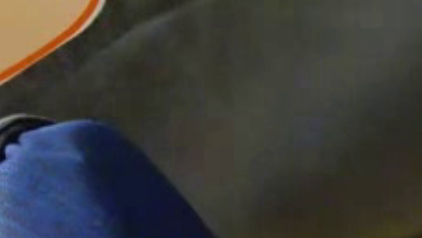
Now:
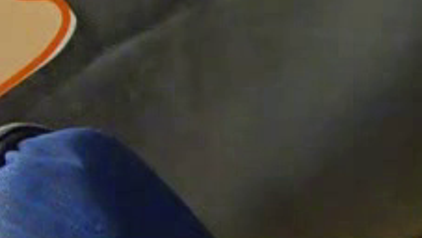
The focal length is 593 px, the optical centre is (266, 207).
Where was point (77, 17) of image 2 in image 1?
out of view
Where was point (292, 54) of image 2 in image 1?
[318, 38]
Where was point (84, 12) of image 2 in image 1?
out of view
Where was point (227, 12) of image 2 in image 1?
out of view
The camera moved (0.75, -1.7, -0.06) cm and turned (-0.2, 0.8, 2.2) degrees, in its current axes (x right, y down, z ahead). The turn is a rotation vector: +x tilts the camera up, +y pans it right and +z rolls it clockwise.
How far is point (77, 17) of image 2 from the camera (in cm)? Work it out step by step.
Match in image 1: out of view, so can't triangulate
Depth by eye ≈ 37.4 cm
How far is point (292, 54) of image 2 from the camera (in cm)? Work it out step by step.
Match in image 1: (318, 38)
Lens distortion: too large to triangulate
Depth by eye ≈ 41.5 cm
